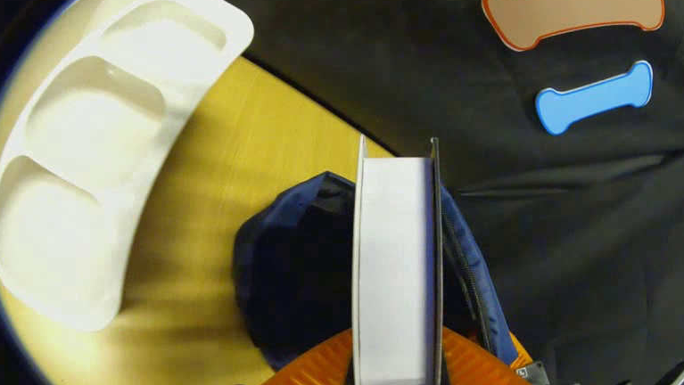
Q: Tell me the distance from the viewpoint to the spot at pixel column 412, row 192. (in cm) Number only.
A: 11.2
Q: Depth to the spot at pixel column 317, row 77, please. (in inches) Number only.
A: 16.8
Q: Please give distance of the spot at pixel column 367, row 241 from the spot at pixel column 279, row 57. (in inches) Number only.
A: 15.6
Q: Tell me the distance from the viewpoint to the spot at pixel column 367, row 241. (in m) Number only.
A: 0.108
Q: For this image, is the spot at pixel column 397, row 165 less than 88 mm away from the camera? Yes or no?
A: No
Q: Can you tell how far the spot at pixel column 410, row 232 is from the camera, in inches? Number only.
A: 4.2
